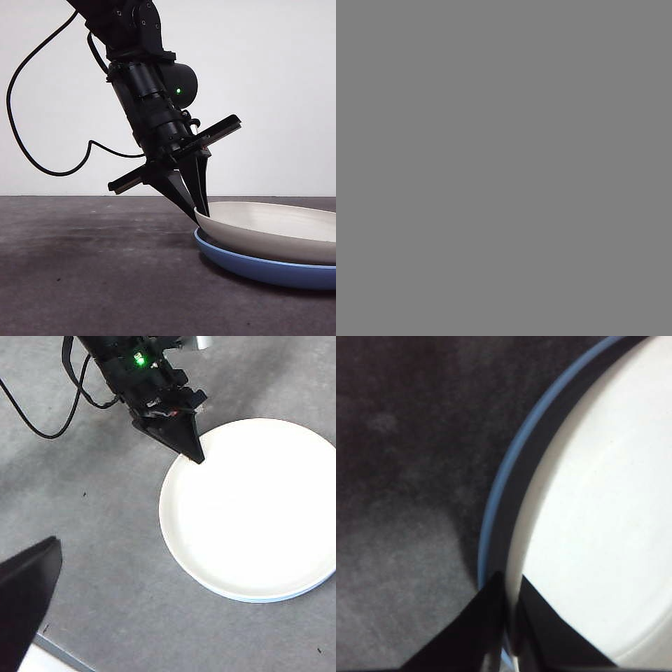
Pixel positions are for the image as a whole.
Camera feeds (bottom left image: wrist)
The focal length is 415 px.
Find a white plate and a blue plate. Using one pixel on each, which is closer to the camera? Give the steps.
White plate: at (262, 506), depth: about 45.6 cm
Blue plate: at (281, 595), depth: about 38.4 cm
Comparison: 38.4 < 45.6
Answer: blue plate
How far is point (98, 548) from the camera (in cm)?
47.3
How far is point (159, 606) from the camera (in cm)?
42.3
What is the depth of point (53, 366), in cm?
67.6
